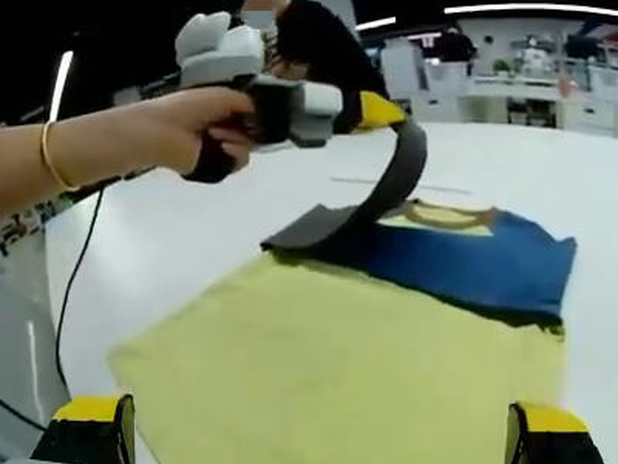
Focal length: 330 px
> What is the distance between the camera and the spot at pixel x=176, y=104?
217 millimetres
> Give me the difference in range between the spot at pixel x=133, y=339 and the spot at pixel x=546, y=266, the first being farther.
53 millimetres
> Let me know the depth of the blue chest panel at x=470, y=262.
302 millimetres
> Which is the closer of the two, the spot at pixel x=471, y=105 or the spot at pixel x=370, y=160?
the spot at pixel x=370, y=160
